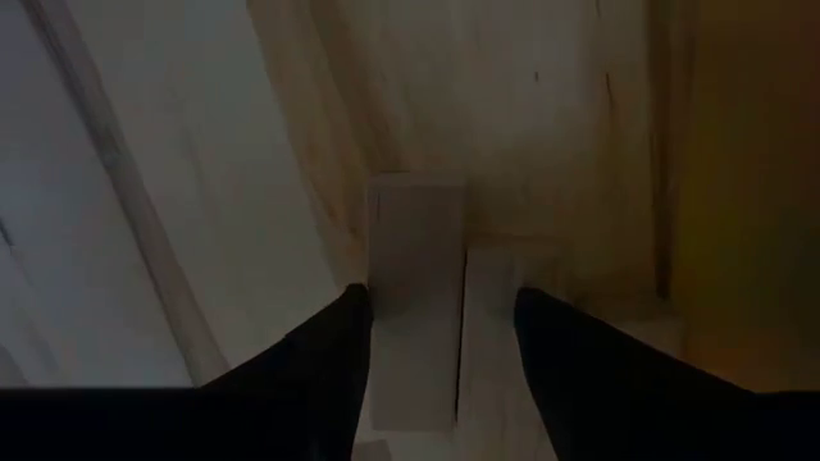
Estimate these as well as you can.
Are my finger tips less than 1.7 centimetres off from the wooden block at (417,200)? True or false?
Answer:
false
